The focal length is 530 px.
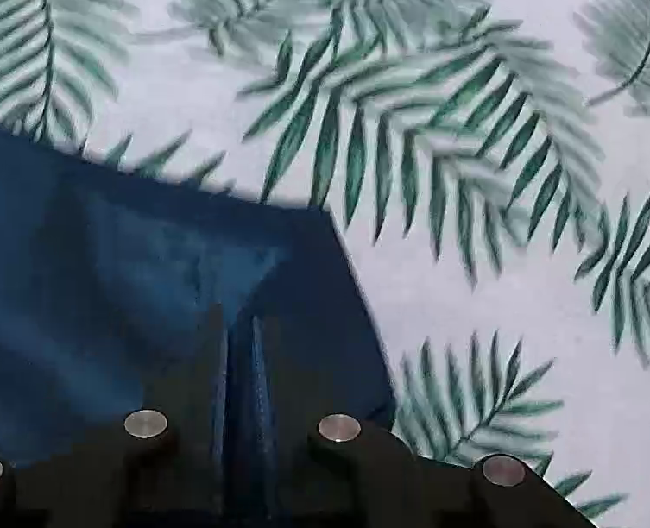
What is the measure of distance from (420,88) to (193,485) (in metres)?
0.177

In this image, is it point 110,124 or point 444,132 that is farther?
point 444,132

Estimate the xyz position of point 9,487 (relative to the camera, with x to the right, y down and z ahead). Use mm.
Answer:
(-43, 34, 61)

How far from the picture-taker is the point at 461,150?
198 mm

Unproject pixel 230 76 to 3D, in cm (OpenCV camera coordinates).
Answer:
(-3.5, -7.0, 18.7)

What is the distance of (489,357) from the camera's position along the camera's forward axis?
0.171 m

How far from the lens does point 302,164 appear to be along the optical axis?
0.596ft

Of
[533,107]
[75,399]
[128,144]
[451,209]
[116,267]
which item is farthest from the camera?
[533,107]

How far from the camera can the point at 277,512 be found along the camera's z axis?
0.235 ft

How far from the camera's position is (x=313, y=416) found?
0.091 meters

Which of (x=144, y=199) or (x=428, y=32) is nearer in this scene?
(x=144, y=199)

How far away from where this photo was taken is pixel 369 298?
0.170m

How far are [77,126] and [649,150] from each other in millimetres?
245

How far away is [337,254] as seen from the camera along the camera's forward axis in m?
0.170

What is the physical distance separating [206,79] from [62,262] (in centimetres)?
9.3

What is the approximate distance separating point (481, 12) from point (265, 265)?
0.556 feet

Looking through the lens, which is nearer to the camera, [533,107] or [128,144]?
[128,144]

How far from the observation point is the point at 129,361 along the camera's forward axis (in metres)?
0.125

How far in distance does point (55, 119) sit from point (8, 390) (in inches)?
3.87

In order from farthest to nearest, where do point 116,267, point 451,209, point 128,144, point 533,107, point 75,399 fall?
point 533,107
point 451,209
point 128,144
point 116,267
point 75,399

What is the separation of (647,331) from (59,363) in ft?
0.676

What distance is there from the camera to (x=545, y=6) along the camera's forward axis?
24.0 cm

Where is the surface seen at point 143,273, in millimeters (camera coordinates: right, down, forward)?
(-50, 3, 141)
